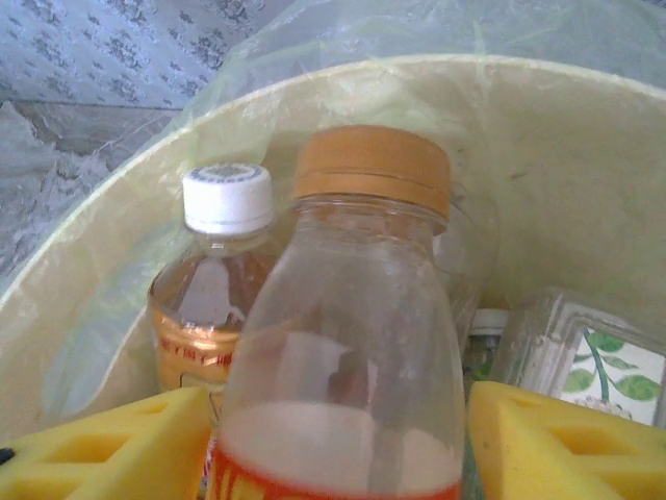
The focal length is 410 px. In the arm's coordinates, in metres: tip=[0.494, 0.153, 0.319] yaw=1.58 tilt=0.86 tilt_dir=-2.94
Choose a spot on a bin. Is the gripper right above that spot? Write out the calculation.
Bin: pixel (583, 156)
Where the gripper would land: (339, 404)
Offset right in the image ≈ 0.078 m
Offset up in the image ≈ 0.075 m
Image right, in the arm's axes = (cos(yaw), sin(yaw)) = (cos(1.58), sin(1.58)) = (-0.009, 1.000)
Image up, in the arm's axes = (-sin(yaw), cos(yaw)) = (-1.000, -0.009)
Move = offset right × image right + offset up × image up = 0.078 × (-0.009, 1.000) + 0.075 × (-1.000, -0.009) = (-0.076, 0.077) m
Goal = tip + move = (0.494, 0.153) + (-0.076, 0.077) = (0.418, 0.230) m
Length of the move = √((-0.076)² + 0.077²) = 0.108 m
Lined up (within 0.02 m)? 0.108 ≥ 0.02, so no
